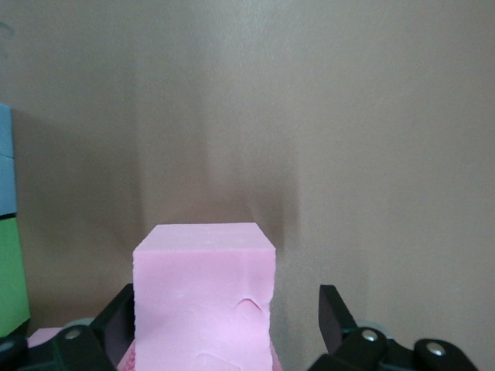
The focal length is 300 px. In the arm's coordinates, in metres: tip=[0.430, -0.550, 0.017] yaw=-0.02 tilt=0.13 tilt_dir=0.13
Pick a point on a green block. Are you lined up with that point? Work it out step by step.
Green block: at (14, 305)
Where the gripper would land: (231, 302)
Offset right in the picture ≈ -0.119 m
Offset up in the picture ≈ 0.000 m
Picture right, in the arm's axes = (cos(yaw), sin(yaw)) = (cos(-0.02), sin(-0.02)) = (1.000, -0.020)
Picture up, in the arm's axes = (-sin(yaw), cos(yaw)) = (0.020, 1.000)
Move = offset right × picture right + offset up × picture up = -0.119 × (1.000, -0.020) + 0.000 × (0.020, 1.000) = (-0.119, 0.002) m
Goal = tip + move = (0.430, -0.550) + (-0.119, 0.002) = (0.311, -0.548) m
Distance to move = √((-0.119)² + 0.002²) = 0.119 m
Lined up (within 0.02 m)? 0.119 ≥ 0.02, so no
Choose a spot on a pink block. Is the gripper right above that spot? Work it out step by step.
Pink block: at (205, 276)
Where the gripper would land: (231, 302)
Offset right in the picture ≈ -0.013 m
Offset up in the picture ≈ 0.031 m
Picture right, in the arm's axes = (cos(yaw), sin(yaw)) = (cos(-0.02), sin(-0.02)) = (1.000, -0.020)
Picture up, in the arm's axes = (-sin(yaw), cos(yaw)) = (0.020, 1.000)
Move = offset right × picture right + offset up × picture up = -0.013 × (1.000, -0.020) + 0.031 × (0.020, 1.000) = (-0.012, 0.031) m
Goal = tip + move = (0.430, -0.550) + (-0.012, 0.031) = (0.418, -0.519) m
Distance to move = √((-0.012)² + 0.031²) = 0.033 m
Lined up (within 0.02 m)? 0.033 ≥ 0.02, so no
